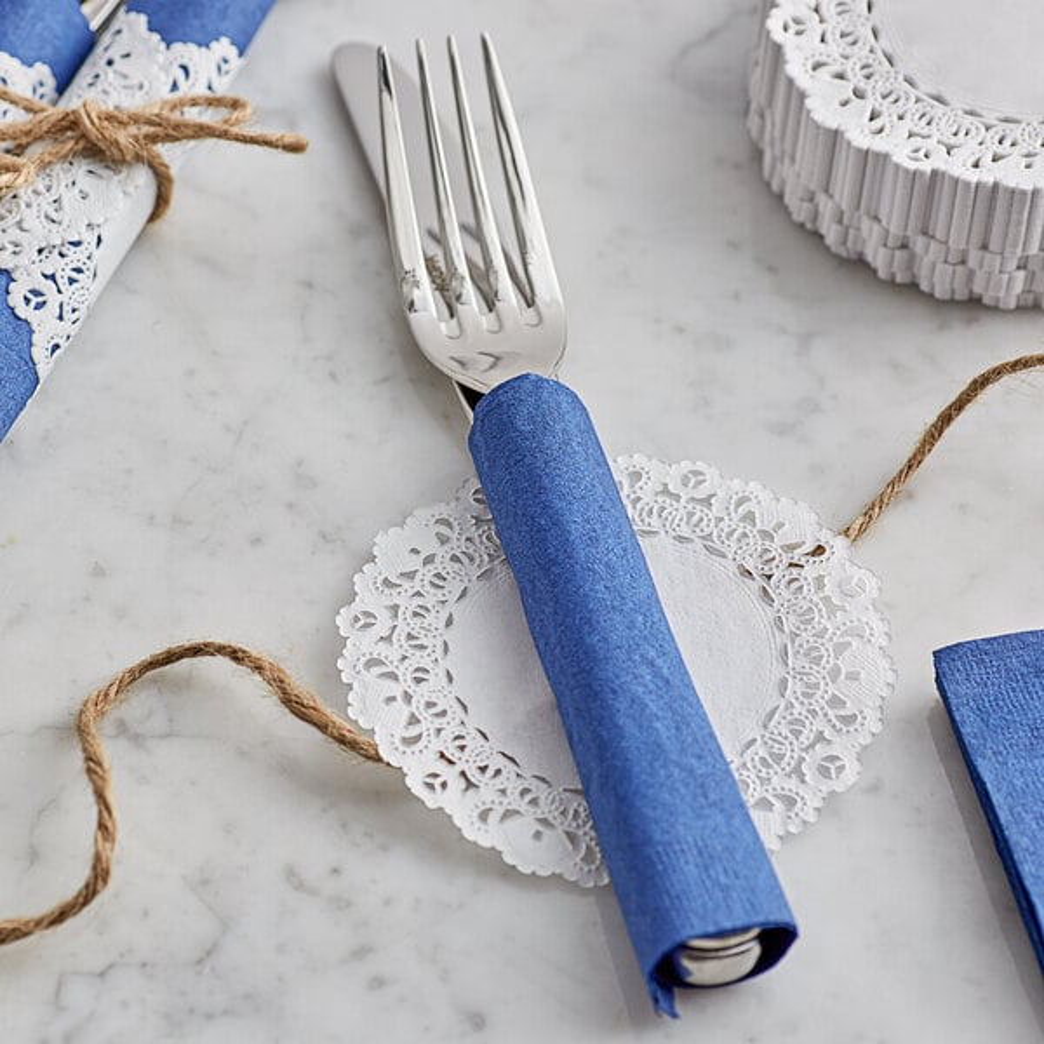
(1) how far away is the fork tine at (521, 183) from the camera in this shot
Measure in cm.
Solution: 49.6
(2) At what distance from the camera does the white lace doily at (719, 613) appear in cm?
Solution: 43.0
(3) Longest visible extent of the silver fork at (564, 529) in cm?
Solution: 17.7
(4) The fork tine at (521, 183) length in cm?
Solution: 5.8
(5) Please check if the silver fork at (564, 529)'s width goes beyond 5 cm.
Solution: No
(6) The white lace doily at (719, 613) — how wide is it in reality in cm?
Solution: 9.8
